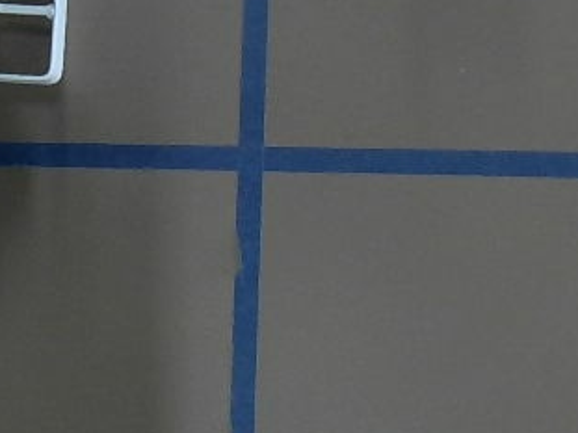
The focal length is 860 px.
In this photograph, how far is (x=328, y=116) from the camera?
33.7 cm

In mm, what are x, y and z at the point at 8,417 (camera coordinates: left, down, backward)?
(114, 82, -339)

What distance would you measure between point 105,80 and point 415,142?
4.85 inches

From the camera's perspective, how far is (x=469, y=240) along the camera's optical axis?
0.340 meters

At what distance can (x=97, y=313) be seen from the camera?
338mm

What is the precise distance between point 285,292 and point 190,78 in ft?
0.301

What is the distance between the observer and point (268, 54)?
0.335m

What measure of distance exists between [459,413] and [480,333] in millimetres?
32

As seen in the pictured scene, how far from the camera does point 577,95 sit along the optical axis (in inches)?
13.32

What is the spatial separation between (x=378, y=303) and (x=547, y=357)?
6.7 centimetres

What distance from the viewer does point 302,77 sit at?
0.336 m

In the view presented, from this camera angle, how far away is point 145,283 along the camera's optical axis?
13.31 inches

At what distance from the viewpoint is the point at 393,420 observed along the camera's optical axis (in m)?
0.343

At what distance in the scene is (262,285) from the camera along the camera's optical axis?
0.339m

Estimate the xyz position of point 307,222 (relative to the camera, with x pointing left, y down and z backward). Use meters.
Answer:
(-0.007, 0.002, -0.339)

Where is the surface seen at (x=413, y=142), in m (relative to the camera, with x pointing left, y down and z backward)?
(-0.047, -0.029, -0.338)

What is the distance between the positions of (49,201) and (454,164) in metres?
0.159

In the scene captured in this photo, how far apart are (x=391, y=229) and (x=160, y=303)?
0.311ft
